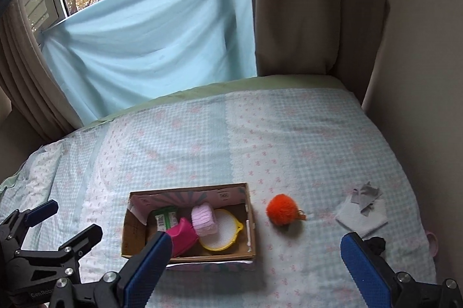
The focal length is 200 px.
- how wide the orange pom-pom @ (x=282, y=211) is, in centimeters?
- 6.9 centimeters
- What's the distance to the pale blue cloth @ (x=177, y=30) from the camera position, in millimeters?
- 736 millimeters
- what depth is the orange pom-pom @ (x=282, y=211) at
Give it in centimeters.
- 43.8 centimeters
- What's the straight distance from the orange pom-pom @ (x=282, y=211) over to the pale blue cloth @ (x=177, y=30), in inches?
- 37.9 inches
